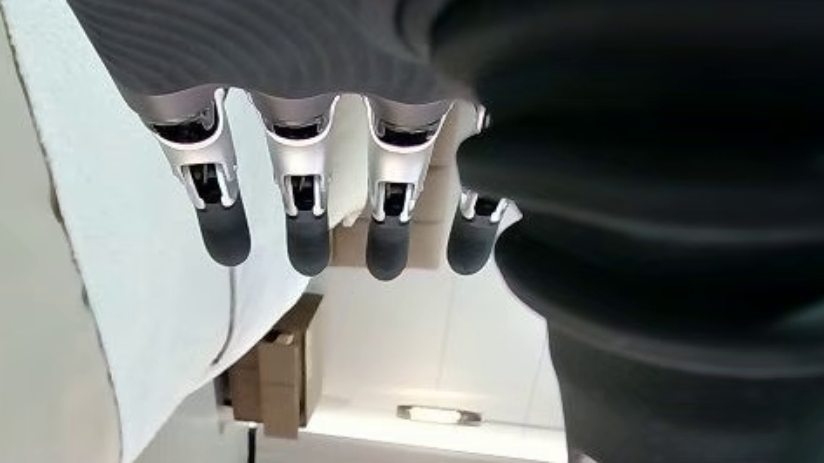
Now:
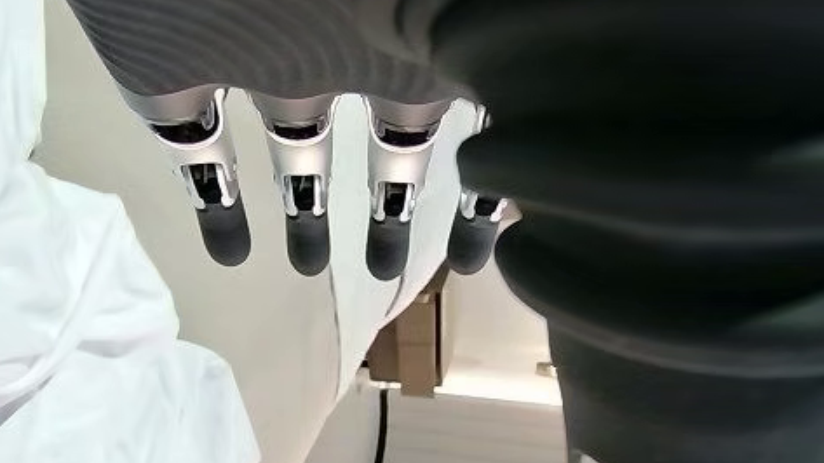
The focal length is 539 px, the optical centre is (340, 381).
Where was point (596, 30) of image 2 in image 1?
on the gripper
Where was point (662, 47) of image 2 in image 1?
on the gripper
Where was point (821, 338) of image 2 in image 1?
on the gripper
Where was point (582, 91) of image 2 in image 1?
on the gripper
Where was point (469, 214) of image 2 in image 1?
on the gripper
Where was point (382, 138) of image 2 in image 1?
on the gripper
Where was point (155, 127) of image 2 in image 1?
on the gripper
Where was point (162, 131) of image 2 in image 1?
on the gripper
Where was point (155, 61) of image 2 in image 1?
on the gripper
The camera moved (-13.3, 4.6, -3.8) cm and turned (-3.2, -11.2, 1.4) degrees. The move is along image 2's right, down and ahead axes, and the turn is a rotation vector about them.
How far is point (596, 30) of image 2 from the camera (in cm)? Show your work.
Match in image 1: it moves with the camera, so can't triangulate
Depth by eye ≈ 4.4 cm
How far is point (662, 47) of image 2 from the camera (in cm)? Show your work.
Match in image 1: it moves with the camera, so can't triangulate
Depth by eye ≈ 4.2 cm
